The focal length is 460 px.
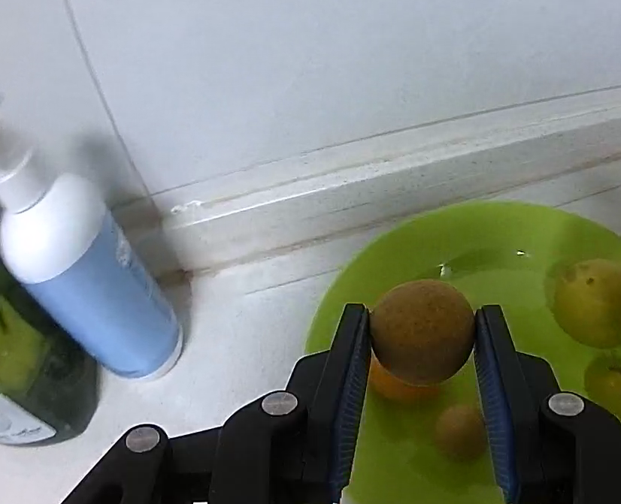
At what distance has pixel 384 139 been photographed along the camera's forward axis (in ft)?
0.93

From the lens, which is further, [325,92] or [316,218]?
[316,218]

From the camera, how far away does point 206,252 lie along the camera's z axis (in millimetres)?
311

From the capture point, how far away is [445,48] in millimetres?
241

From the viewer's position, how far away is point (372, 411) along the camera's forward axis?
222 millimetres

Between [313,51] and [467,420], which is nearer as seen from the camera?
[467,420]

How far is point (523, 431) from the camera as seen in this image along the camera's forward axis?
7.2 centimetres

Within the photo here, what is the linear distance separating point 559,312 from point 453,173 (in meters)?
0.12

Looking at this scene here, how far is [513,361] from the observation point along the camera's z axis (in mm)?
91

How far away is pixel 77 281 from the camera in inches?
7.66

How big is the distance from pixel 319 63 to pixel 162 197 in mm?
130

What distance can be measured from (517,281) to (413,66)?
14.4 centimetres

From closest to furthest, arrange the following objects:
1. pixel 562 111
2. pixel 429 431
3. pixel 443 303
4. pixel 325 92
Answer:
1. pixel 443 303
2. pixel 429 431
3. pixel 325 92
4. pixel 562 111

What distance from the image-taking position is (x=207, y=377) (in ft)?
0.88

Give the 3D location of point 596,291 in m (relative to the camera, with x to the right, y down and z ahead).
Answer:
(0.138, 0.023, 0.196)

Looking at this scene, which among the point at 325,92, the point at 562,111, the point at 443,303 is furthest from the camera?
the point at 562,111

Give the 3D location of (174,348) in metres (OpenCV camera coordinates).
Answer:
(-0.083, 0.058, 0.267)

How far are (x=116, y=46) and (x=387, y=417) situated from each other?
23.4cm

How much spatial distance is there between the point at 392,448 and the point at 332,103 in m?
0.19

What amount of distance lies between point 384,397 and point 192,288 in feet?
0.51

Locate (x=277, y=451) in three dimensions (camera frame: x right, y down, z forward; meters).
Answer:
(-0.007, 0.035, 0.076)

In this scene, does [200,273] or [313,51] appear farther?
[200,273]

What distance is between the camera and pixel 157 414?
0.847 feet
